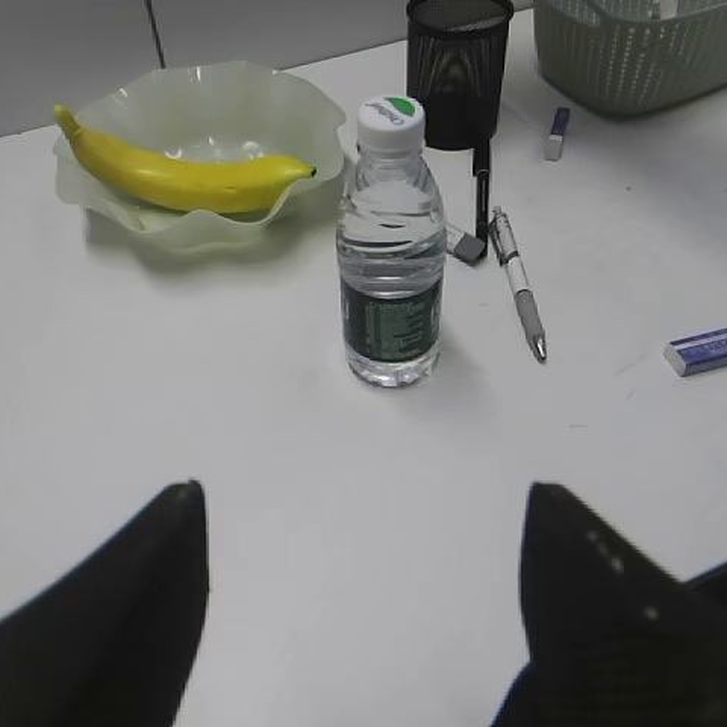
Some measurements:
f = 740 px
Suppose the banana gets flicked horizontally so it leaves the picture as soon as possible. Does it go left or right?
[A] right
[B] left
[B] left
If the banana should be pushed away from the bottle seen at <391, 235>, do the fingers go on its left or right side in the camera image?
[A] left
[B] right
[B] right
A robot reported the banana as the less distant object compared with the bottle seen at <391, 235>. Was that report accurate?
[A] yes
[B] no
[B] no
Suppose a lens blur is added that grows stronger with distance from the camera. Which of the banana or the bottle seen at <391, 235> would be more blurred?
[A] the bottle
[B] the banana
[B] the banana
